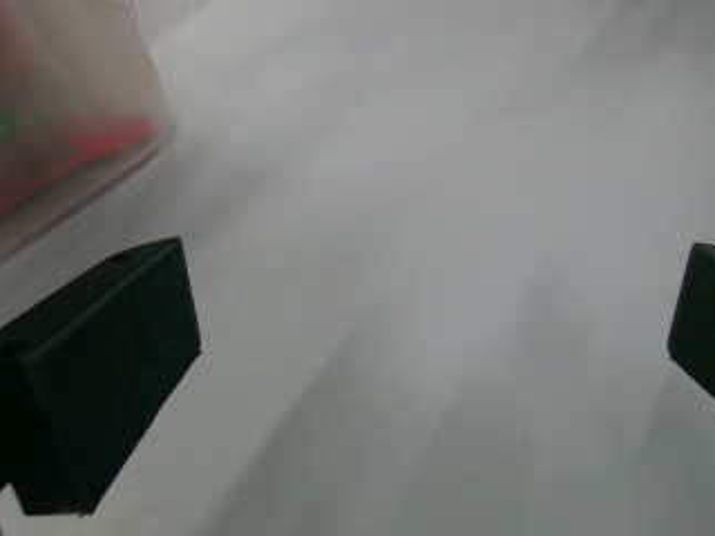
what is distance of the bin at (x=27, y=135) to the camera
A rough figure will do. 150 mm.
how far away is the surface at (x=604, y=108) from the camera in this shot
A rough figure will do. 180 mm.
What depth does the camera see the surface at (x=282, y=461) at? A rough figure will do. 124 mm.
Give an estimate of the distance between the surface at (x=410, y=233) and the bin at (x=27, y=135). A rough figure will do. 117 mm.
